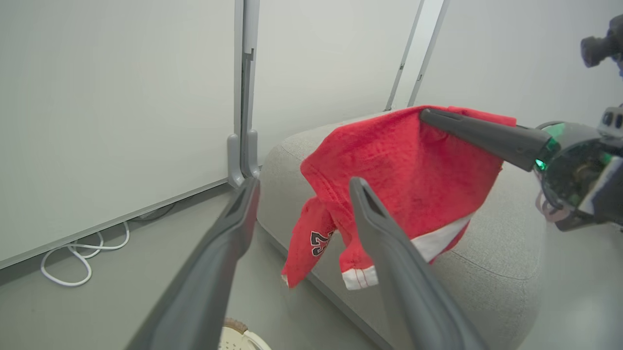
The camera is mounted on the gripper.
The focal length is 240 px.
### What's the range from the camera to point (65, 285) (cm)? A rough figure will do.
about 52cm

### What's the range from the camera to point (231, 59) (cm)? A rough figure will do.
about 67cm

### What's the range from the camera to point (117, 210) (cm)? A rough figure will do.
about 61cm

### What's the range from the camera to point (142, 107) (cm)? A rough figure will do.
about 55cm

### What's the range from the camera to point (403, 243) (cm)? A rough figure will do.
about 7cm

